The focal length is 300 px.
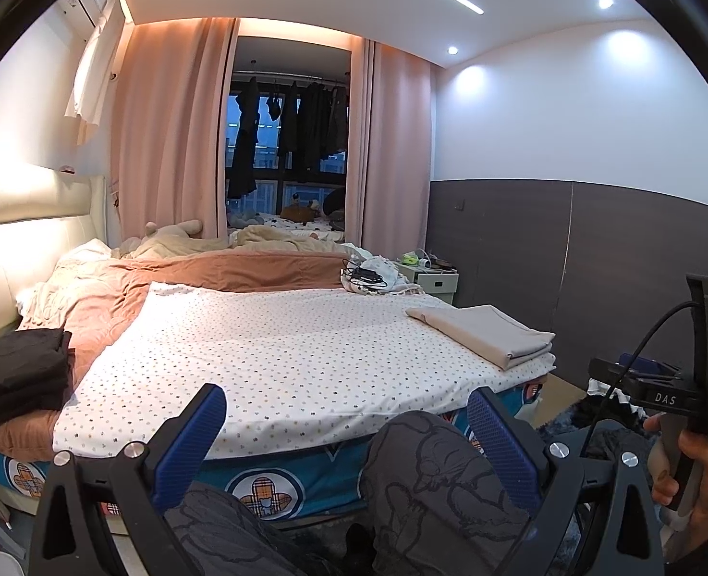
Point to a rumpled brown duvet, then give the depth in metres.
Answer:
(230, 269), 1.241 metres

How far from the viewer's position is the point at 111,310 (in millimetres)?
830

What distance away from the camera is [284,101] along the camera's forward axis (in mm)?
2267

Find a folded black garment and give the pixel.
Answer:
(21, 367)

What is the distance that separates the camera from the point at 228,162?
221.0 centimetres

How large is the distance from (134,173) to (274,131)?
4.799ft

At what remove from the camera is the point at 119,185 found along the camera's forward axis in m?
1.489

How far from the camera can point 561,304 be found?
52.71 inches

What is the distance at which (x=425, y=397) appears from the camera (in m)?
0.578

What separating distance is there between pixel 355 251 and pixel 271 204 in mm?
1575

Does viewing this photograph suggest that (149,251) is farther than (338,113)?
No

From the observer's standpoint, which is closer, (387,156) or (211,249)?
(211,249)

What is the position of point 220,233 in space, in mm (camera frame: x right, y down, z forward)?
(-906, -381, 1854)

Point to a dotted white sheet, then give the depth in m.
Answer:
[269, 343], 0.760 m

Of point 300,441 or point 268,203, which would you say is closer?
point 300,441

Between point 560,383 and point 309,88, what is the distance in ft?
9.596

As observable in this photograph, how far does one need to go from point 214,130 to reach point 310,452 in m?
1.967

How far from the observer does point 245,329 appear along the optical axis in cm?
86.7

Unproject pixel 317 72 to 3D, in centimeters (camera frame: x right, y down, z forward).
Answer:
(-31.6, -202.9, 223.3)

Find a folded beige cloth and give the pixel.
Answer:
(488, 329)

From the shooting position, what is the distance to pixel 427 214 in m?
2.392
